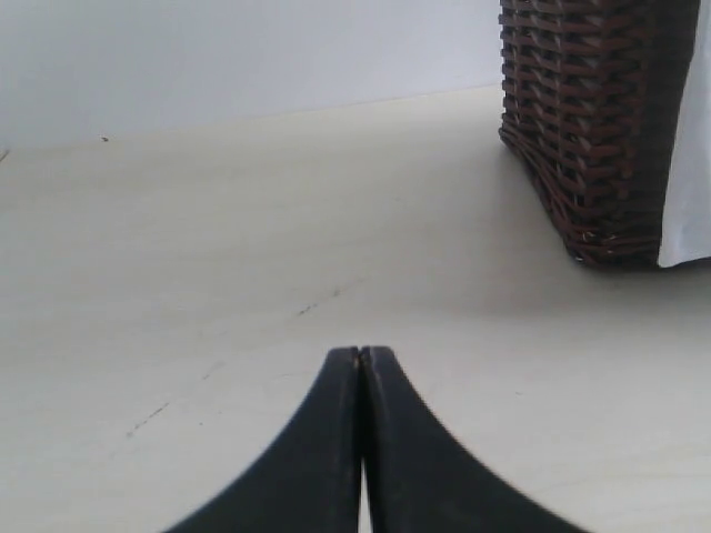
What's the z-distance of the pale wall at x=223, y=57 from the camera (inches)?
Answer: 24.4 inches
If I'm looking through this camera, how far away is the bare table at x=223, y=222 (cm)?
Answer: 48.1 centimetres
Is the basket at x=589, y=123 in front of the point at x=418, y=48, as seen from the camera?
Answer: yes
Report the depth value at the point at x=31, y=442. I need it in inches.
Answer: 12.3 inches
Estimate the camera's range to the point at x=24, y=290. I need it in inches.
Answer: 16.9 inches
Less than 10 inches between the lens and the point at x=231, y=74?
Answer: no
